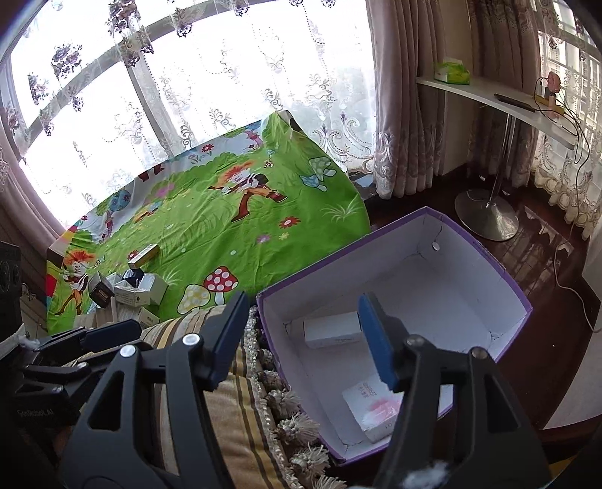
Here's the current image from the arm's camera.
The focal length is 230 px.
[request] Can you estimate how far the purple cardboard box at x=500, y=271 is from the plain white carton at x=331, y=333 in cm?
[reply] 26.4 centimeters
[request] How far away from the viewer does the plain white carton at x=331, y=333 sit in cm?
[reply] 31.3 centimeters
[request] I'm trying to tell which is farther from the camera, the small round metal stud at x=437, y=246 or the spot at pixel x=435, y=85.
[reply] the spot at pixel x=435, y=85
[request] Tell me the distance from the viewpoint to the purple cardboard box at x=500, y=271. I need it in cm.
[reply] 23.3 centimeters
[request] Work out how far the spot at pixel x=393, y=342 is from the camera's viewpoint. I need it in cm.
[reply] 7.6 centimeters
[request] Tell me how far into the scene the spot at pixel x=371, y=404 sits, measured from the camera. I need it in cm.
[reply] 23.1 centimeters
